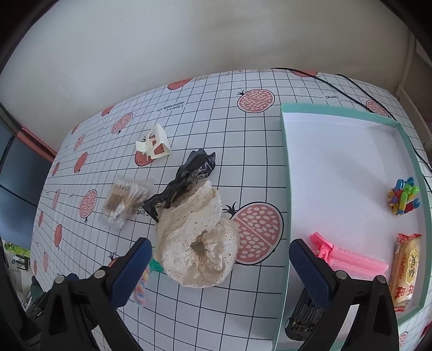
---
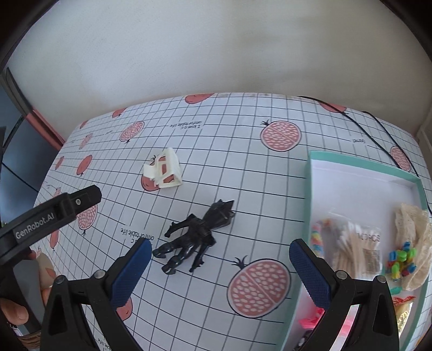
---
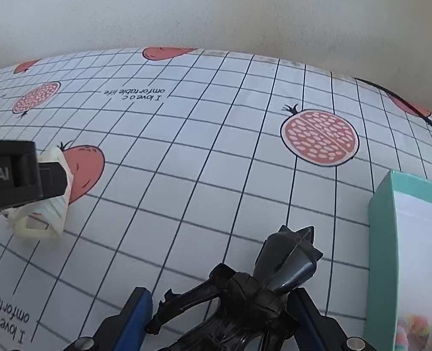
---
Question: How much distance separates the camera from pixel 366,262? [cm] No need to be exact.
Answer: 13 cm

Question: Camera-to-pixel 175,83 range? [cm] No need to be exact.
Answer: 25 cm

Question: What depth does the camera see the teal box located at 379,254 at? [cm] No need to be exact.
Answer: 12 cm

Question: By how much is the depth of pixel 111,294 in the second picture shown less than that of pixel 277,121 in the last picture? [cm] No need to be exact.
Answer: 15 cm

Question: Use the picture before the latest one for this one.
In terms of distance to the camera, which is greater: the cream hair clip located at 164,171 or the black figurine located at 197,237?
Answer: the cream hair clip

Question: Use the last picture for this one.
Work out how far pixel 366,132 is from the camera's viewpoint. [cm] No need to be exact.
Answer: 20 cm

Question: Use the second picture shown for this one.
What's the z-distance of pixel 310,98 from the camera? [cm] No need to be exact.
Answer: 26 cm

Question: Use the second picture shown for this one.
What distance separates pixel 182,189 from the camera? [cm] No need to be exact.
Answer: 23 cm

